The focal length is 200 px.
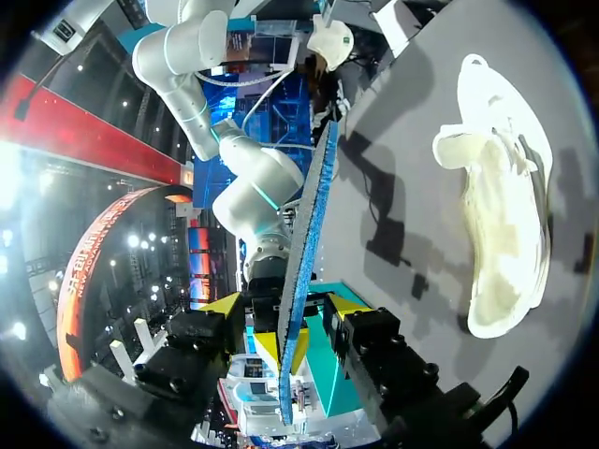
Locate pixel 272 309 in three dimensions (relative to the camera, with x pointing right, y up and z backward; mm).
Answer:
(-22, -94, -204)

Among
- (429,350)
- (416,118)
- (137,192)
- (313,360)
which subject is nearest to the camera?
(429,350)

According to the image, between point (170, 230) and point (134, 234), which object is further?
point (170, 230)

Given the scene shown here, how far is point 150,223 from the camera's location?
4596mm

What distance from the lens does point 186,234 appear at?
234.44 inches

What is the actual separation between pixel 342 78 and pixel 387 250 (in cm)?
267.4

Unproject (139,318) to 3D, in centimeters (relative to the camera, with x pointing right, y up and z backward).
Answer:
(-423.4, -261.5, -377.4)

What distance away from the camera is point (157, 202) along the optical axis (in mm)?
4843

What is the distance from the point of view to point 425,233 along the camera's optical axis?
0.977ft

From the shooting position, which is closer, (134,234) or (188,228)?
(134,234)

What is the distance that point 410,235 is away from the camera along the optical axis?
1.120 feet

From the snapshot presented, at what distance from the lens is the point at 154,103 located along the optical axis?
12.747 ft

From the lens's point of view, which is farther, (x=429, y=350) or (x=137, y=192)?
(x=137, y=192)

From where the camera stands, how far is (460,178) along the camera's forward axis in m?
0.21

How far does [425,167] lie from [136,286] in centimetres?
600.4

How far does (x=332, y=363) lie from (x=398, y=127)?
2.504 feet

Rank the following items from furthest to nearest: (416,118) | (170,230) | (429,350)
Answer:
(170,230) > (416,118) > (429,350)

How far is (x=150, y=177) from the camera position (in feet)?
13.01

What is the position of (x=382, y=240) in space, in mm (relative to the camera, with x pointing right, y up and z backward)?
(217, -41, -447)

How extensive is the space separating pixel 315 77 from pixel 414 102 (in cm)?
381.2

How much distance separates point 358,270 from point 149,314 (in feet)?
20.48

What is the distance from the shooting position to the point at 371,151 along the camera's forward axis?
1.567ft

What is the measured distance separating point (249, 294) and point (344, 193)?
1.805 feet
